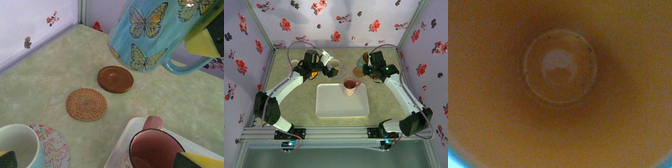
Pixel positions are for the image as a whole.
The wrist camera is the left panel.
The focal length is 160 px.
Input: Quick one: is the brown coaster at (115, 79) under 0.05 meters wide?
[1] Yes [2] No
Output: 2
